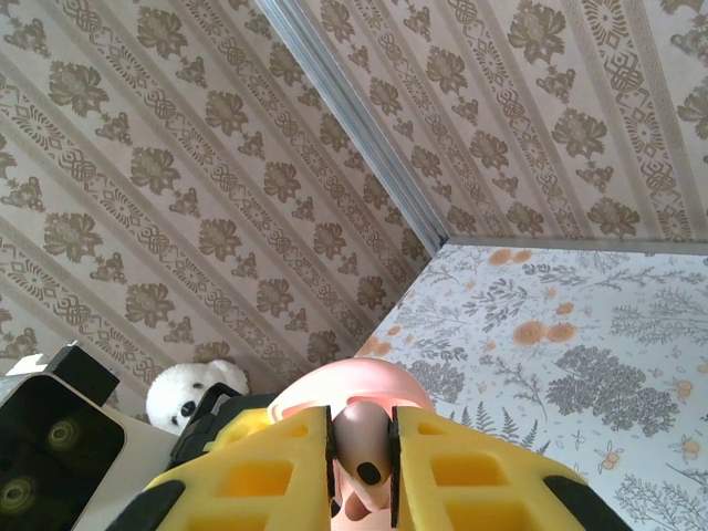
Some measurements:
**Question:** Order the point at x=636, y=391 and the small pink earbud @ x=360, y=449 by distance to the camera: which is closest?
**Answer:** The small pink earbud @ x=360, y=449.

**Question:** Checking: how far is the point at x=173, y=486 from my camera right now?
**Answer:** 0.061 meters.

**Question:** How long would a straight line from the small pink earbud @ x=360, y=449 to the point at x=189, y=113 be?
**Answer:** 0.663 meters.

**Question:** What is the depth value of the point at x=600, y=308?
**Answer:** 0.519 meters.

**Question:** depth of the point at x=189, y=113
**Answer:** 0.640 meters.

